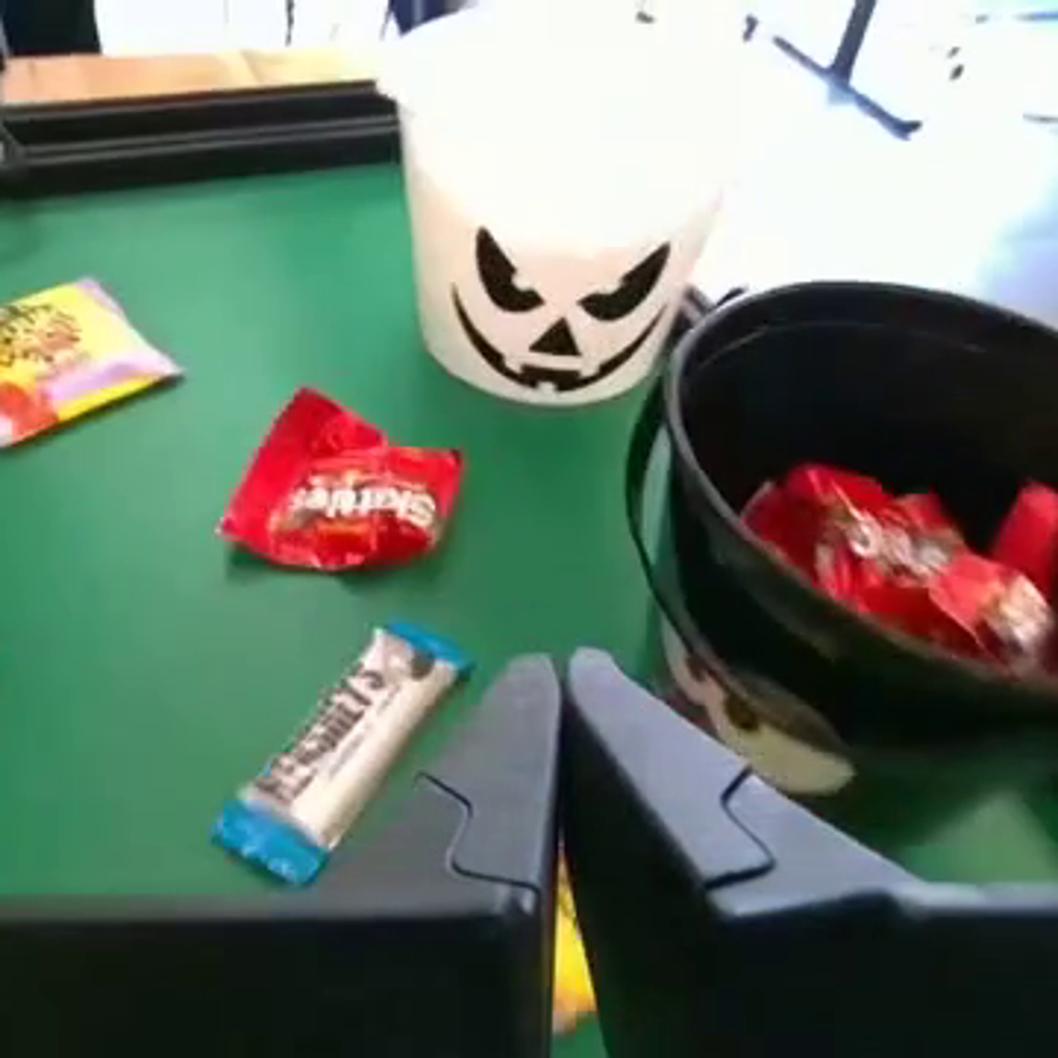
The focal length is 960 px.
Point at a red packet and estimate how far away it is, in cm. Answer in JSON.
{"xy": [348, 501], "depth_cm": 34.5}
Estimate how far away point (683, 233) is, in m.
0.360
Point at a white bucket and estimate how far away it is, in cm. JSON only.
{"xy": [562, 207], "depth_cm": 33.7}
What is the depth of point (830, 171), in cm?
265.0
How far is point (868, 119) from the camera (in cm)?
293.1
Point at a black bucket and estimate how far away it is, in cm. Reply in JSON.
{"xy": [771, 633], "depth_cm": 21.8}
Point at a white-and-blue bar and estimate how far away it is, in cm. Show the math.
Position in the image: (342, 750)
Edge pixels: (252, 866), (424, 631)
Apparent size = √((424 - 252)² + (866 - 631)²) = 291 px
Actual size ≈ 9.2 cm
Depth = focal length × actual size / apparent size = 960 × 9.2 / 291 = 30.4 cm
